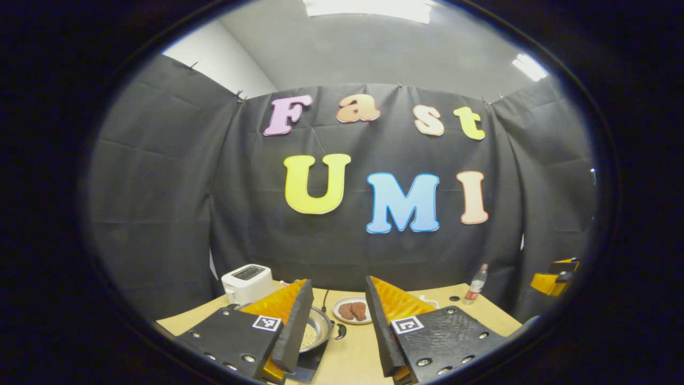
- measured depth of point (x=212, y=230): 879 millimeters.
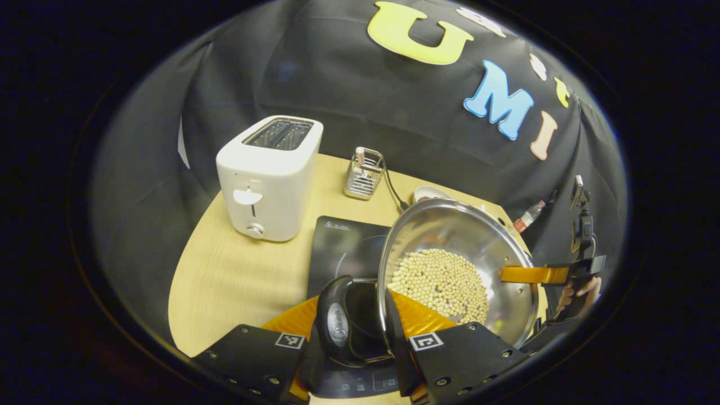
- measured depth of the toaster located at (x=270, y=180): 199 millimeters.
